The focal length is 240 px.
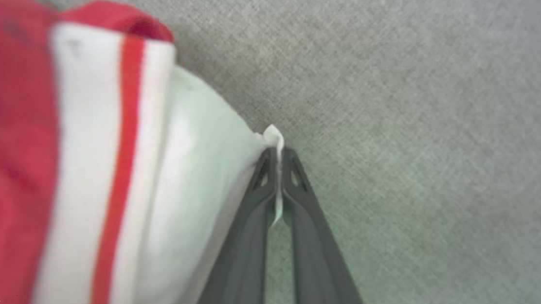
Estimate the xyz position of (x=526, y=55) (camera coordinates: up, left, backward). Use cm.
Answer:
(4.3, -11.6, -9.7)

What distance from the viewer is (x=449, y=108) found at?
9.6cm

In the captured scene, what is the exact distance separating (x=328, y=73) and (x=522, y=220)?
0.419 ft

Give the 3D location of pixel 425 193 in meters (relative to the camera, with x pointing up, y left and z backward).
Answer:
(-0.018, -0.068, -0.102)

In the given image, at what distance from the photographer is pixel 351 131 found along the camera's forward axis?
97 millimetres

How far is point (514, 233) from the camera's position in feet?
0.379

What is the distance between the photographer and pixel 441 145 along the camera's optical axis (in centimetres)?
9.8

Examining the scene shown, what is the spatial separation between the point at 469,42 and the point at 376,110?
0.166 feet

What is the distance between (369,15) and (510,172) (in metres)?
0.100

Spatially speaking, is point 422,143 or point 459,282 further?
point 459,282

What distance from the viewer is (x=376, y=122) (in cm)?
9.6

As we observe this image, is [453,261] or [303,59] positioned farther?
[453,261]

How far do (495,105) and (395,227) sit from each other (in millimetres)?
70

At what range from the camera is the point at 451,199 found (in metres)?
0.105

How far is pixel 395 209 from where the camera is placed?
4.05 inches

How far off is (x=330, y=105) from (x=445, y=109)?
50 millimetres

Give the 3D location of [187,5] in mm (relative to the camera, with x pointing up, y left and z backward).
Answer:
(59, 33, -92)

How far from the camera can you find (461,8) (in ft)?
0.304

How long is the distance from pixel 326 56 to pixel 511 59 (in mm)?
84

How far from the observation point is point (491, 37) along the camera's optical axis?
0.310 feet

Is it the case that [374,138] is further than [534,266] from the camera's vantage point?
No
